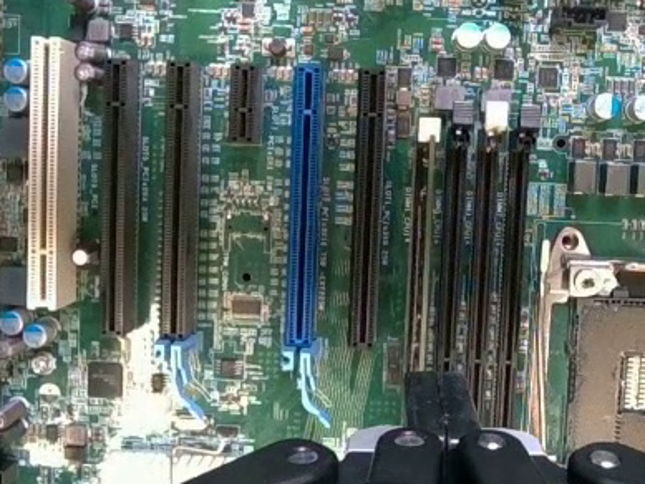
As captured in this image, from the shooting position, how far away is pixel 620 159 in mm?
205

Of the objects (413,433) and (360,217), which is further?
(360,217)

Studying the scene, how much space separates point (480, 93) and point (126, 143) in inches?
4.50

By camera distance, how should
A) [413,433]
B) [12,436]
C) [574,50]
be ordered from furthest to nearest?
[12,436]
[574,50]
[413,433]

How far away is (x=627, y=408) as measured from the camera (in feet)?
0.70

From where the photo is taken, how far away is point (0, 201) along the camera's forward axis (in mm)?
223

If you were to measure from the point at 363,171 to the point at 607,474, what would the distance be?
0.13 meters

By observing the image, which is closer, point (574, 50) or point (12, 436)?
point (574, 50)

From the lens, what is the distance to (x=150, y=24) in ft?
0.70

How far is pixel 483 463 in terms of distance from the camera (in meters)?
0.10

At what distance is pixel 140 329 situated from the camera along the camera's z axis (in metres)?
0.23

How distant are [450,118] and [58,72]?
4.81 inches

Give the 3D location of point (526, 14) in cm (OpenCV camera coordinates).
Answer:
(6.6, -7.4, 20.3)

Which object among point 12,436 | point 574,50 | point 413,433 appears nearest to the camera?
point 413,433

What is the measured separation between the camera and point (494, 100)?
0.20 meters

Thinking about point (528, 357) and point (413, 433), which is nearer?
point (413, 433)

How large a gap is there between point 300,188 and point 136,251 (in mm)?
59

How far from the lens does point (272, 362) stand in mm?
223

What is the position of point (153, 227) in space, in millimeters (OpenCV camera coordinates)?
(-55, -5, 221)

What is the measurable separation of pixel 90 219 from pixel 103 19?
0.215ft

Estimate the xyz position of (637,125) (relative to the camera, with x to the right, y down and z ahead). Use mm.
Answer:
(103, -38, 203)

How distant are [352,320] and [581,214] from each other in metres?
0.08

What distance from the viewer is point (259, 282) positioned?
220 millimetres
